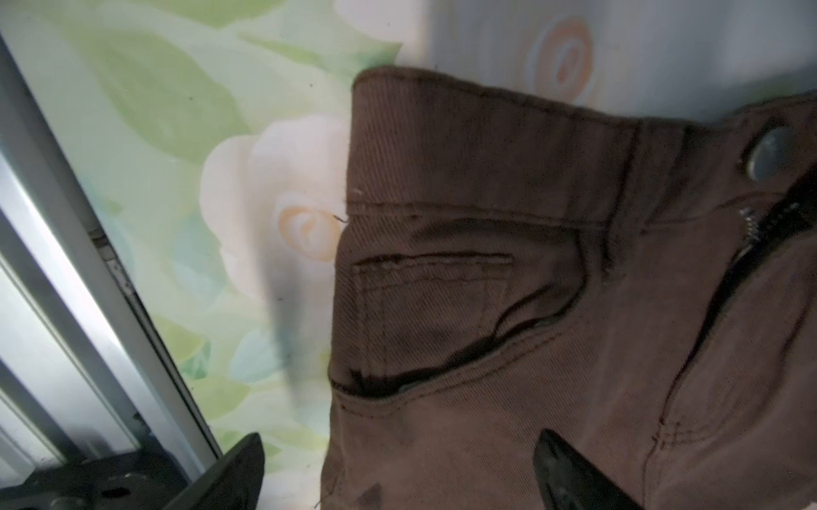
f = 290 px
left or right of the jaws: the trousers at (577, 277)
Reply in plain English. The trousers? right.
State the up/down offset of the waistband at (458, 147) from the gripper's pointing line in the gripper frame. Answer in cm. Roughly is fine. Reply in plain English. The waistband is 8 centimetres up.
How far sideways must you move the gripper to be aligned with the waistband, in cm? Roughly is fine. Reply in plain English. Estimate: 2 centimetres to the right.
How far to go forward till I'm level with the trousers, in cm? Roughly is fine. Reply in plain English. Approx. 4 centimetres.
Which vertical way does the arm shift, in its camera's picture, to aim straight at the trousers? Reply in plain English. The gripper should go up.
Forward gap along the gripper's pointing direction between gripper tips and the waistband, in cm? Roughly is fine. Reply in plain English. 3 centimetres along the approach axis.
